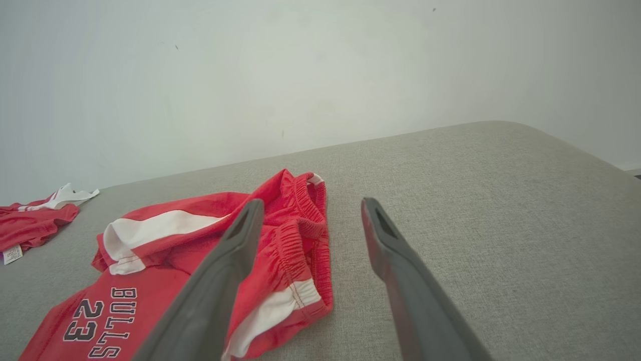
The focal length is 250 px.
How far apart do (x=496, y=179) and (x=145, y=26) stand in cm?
75.5

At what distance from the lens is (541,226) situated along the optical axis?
0.220m

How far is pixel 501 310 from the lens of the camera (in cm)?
17.2

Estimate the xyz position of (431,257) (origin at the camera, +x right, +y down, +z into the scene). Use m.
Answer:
(0.099, 0.052, 0.218)

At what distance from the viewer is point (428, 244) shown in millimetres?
230

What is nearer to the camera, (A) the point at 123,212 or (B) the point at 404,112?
(A) the point at 123,212

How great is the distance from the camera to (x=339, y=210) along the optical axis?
29.2 centimetres

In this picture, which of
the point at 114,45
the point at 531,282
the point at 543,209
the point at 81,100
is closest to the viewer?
the point at 531,282

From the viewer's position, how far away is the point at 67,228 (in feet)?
1.332

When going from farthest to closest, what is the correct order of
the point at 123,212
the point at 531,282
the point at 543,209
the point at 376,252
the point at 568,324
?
the point at 123,212, the point at 543,209, the point at 531,282, the point at 568,324, the point at 376,252

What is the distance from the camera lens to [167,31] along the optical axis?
0.540m

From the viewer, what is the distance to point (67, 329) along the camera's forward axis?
0.214m

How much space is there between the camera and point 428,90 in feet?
1.881

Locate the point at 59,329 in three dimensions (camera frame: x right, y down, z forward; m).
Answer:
(-0.253, 0.126, 0.221)

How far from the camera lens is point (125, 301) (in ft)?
0.745

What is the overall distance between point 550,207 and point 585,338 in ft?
0.450

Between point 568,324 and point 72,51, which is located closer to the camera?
point 568,324

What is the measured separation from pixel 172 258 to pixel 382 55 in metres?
0.565

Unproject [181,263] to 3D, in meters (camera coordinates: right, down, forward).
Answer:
(-0.138, 0.064, 0.241)

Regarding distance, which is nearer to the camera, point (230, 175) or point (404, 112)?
point (230, 175)

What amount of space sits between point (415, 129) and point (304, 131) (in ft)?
0.940

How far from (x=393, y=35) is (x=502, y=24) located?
0.747ft

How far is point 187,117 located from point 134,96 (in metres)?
0.140
